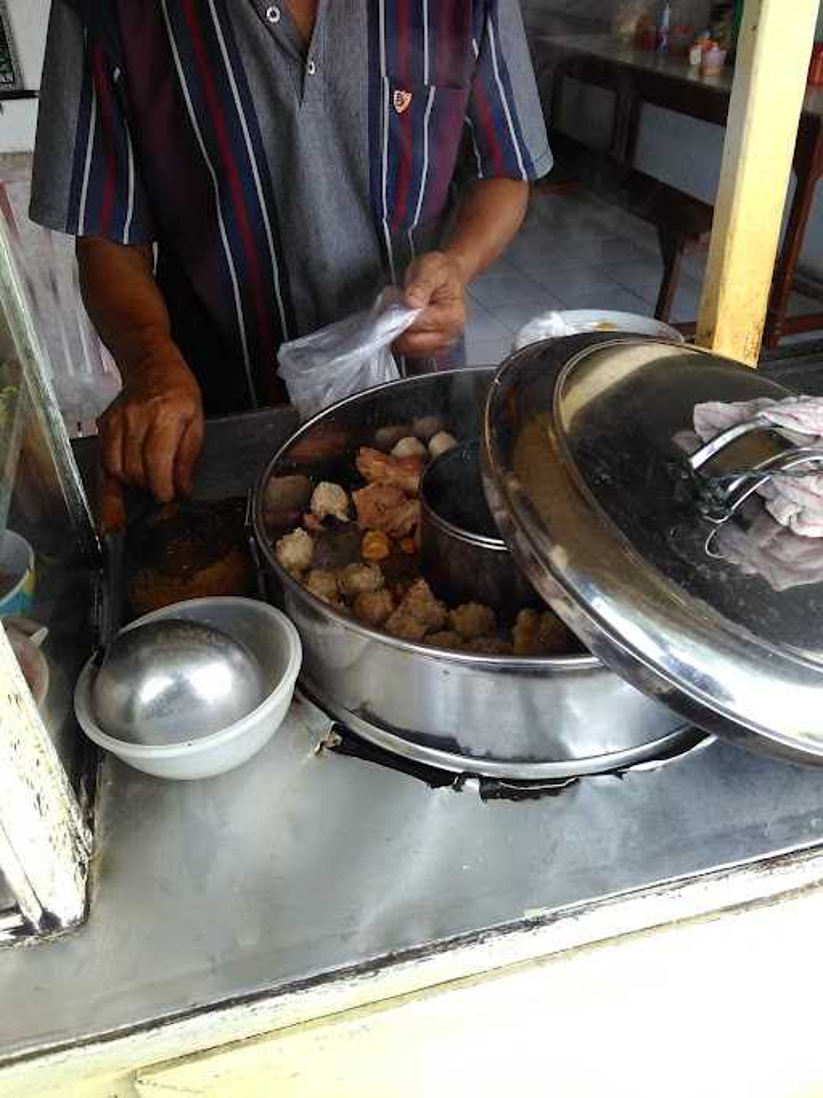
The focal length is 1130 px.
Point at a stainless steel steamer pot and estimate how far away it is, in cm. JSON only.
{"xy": [441, 680], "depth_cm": 77.5}
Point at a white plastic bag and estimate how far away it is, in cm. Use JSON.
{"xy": [344, 356], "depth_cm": 106.9}
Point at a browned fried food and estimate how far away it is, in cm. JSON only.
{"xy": [386, 510], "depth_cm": 101.9}
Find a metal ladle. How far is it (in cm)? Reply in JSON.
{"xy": [174, 684], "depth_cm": 77.8}
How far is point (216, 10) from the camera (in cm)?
118.8
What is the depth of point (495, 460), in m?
0.754
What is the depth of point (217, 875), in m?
0.781
